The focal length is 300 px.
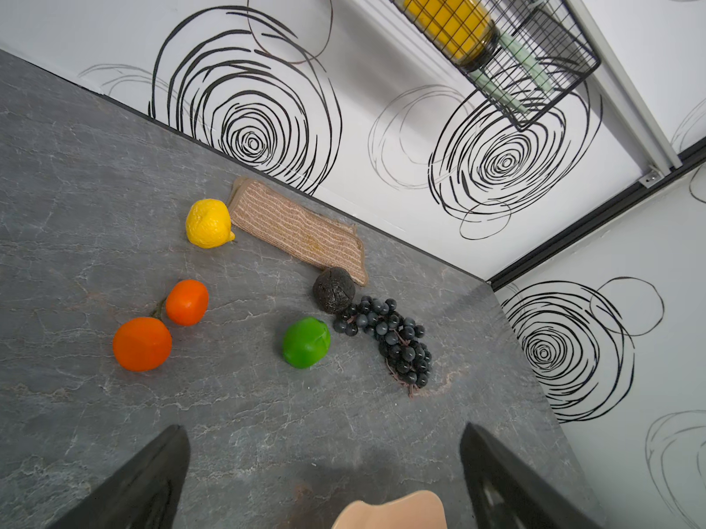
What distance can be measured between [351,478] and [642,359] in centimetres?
67.3

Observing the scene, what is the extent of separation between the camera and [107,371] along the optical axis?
0.752 ft

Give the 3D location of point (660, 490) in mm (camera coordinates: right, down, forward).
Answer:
(546, 379, 576)

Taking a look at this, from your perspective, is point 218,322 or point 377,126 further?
point 377,126

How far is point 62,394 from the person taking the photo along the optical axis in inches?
8.03

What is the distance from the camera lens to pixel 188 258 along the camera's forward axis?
33.5 cm

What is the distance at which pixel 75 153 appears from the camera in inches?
12.47

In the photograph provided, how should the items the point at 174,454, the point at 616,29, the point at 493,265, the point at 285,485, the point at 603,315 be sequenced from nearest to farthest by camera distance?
the point at 174,454 → the point at 285,485 → the point at 616,29 → the point at 603,315 → the point at 493,265

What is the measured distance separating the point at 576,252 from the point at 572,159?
0.821 ft

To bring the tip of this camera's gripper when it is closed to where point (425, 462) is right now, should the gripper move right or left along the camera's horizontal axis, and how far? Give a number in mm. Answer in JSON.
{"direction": "right", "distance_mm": 101}

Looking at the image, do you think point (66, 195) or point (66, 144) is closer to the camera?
point (66, 195)

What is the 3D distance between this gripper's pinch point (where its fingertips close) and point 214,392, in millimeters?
228

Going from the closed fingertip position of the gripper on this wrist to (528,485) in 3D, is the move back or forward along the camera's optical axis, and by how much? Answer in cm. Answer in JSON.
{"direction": "back", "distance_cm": 2.3}

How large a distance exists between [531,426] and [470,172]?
479 millimetres

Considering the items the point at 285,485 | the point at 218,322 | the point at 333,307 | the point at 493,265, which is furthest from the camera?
the point at 493,265

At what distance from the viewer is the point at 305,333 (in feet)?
1.06

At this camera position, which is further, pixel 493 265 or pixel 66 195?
pixel 493 265

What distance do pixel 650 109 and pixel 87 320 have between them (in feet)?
2.96

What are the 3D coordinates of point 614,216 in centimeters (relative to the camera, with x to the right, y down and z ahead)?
(60.7, -10.5, 75.4)

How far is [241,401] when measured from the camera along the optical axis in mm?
284

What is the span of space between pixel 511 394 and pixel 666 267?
0.41 m

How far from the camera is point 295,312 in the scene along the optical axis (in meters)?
0.39

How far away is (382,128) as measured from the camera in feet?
1.80

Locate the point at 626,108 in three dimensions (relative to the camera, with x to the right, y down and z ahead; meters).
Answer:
(0.465, -0.250, 0.558)

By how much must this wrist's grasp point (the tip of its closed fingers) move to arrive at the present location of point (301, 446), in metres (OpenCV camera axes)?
(-0.045, 0.122, 0.204)

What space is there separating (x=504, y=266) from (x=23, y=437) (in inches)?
38.32

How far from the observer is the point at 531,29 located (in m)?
0.45
